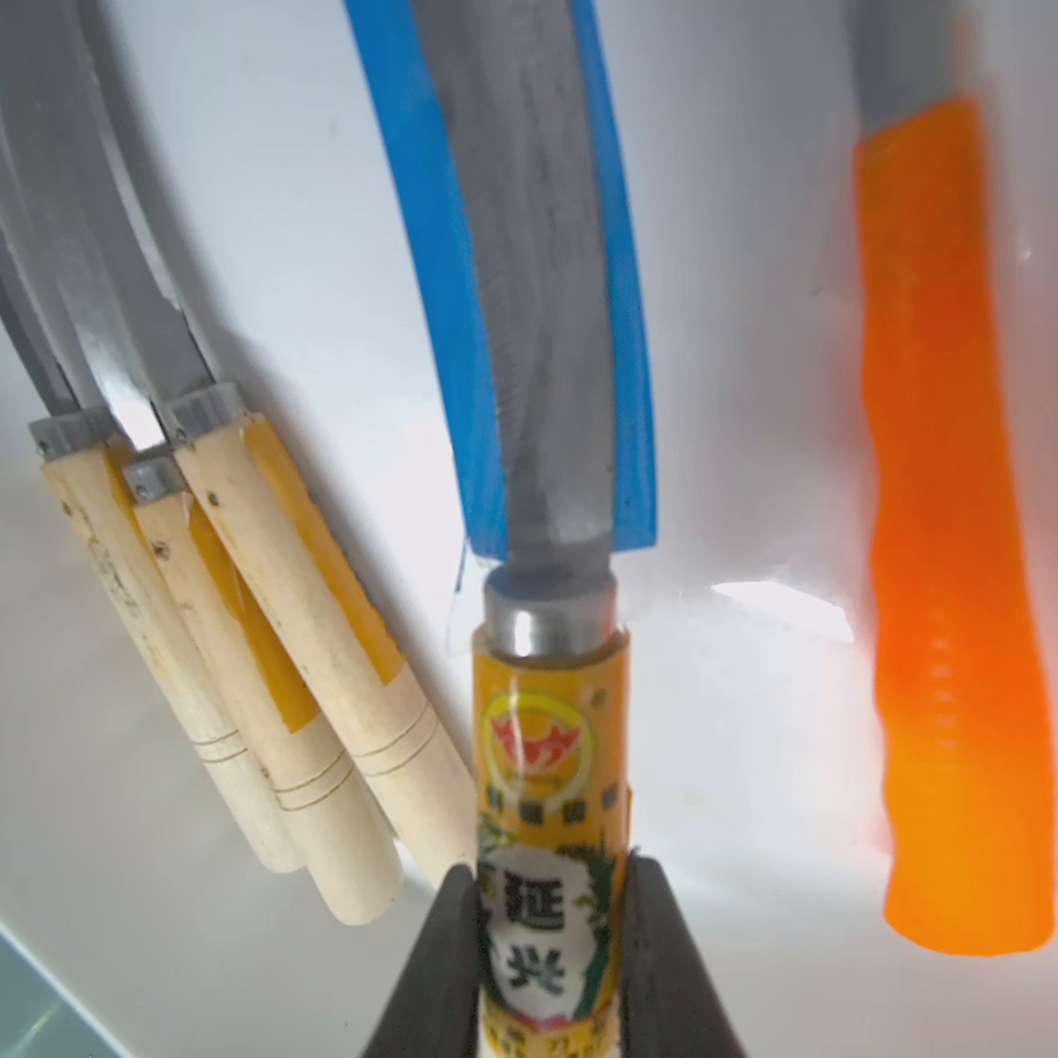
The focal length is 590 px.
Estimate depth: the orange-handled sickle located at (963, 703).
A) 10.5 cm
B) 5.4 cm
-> A
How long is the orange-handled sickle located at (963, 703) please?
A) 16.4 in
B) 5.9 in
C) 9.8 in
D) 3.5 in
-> B
